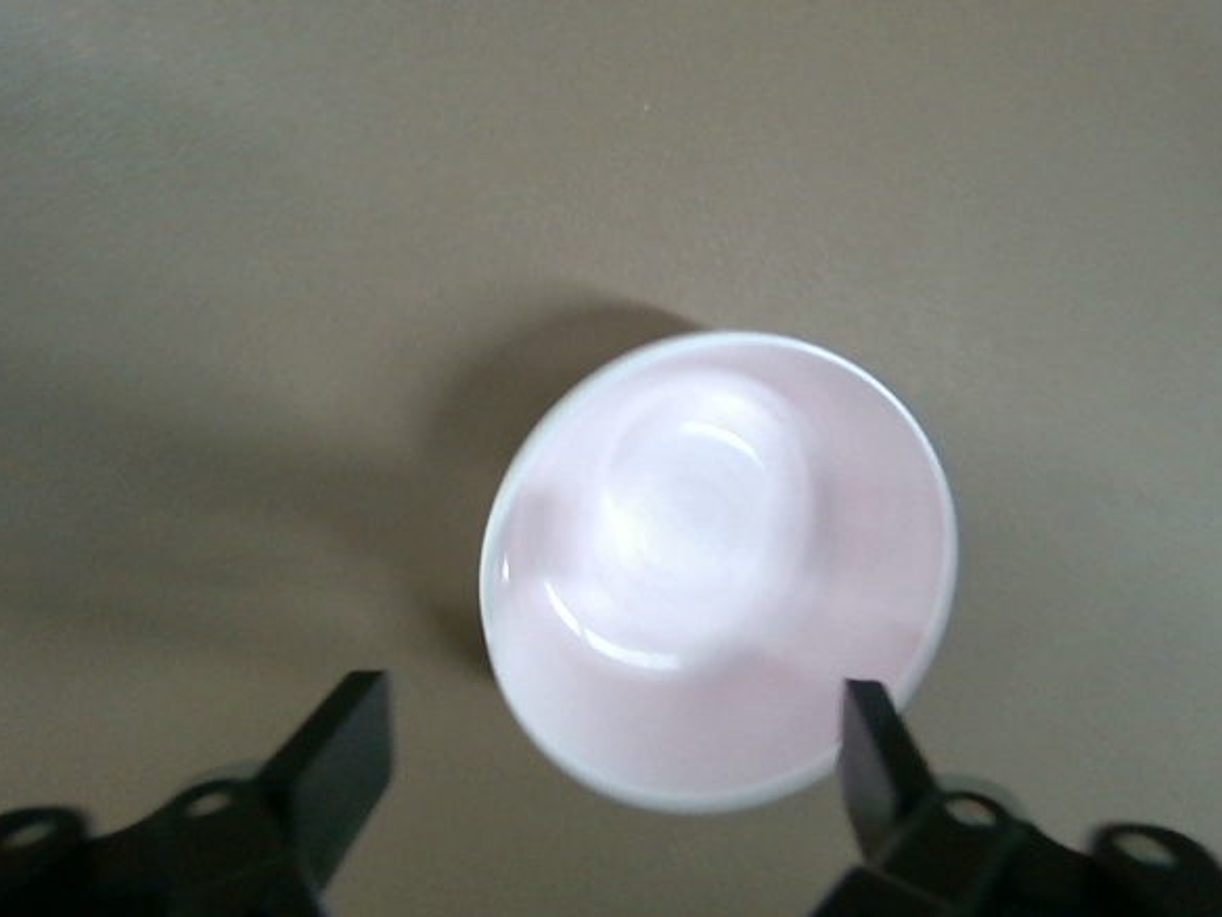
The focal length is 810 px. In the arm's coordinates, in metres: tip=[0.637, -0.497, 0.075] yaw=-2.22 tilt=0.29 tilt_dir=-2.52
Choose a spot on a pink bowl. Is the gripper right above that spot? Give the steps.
Pink bowl: pixel (714, 564)
Spot straight below the gripper: (575, 630)
Error right in the picture ≈ 0.041 m
Error up in the picture ≈ 0.010 m
Picture right, in the arm's axes = (cos(yaw), sin(yaw)) = (cos(-2.22), sin(-2.22)) = (-0.605, -0.797)
Picture up, in the arm's axes = (-sin(yaw), cos(yaw)) = (0.797, -0.605)
Move = error right × picture right + error up × picture up = 0.041 × (-0.605, -0.797) + 0.010 × (0.797, -0.605) = (-0.017, -0.039) m
Goal = tip + move = (0.637, -0.497) + (-0.017, -0.039) = (0.620, -0.536) m
Distance to move = √((-0.017)² + (-0.039)²) = 0.043 m
Lined up (within 0.02 m)? 0.043 ≥ 0.02, so no
